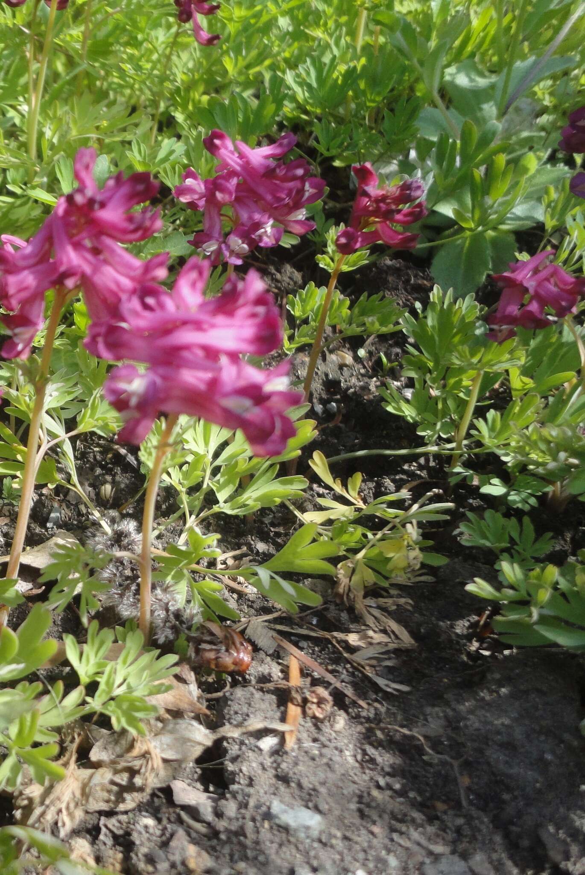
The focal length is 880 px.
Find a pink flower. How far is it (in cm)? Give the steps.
Position in the image: (191, 321)
Endpoints: (87, 335), (278, 311)
Size in pixels = sqrt((278 - 87)**2 + (335 - 311)**2) = 193 px
True size ~ 4.1 cm
Distance = focal length * true size / size in pixels = 880 * 4.1 / 193 = 18.7 cm
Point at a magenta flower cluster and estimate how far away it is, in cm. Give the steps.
Position in the image: (199, 358)
Endpoints: (95, 323), (301, 394)
Size in pixels = sqrt((301 - 95)**2 + (394 - 323)**2) = 218 px
True size ~ 4.6 cm
Distance = focal length * true size / size in pixels = 880 * 4.6 / 218 = 18.6 cm
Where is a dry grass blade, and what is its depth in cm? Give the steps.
Position in the image: (317, 669)
Endpoints: (273, 636), (367, 707)
Size in pixels = sqrt((367 - 273)**2 + (707 - 636)**2) = 118 px
True size ~ 3.5 cm
Distance = focal length * true size / size in pixels = 880 * 3.5 / 118 = 26.1 cm
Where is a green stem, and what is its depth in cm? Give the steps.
Position in the image: (149, 526)
Endpoints: (145, 643), (170, 415)
Size in pixels = sqrt((170 - 145)**2 + (643 - 415)**2) = 229 px
True size ~ 5.8 cm
Distance = focal length * true size / size in pixels = 880 * 5.8 / 229 = 22.3 cm
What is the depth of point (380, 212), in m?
0.29
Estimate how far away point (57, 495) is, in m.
0.32
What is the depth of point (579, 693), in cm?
25.5
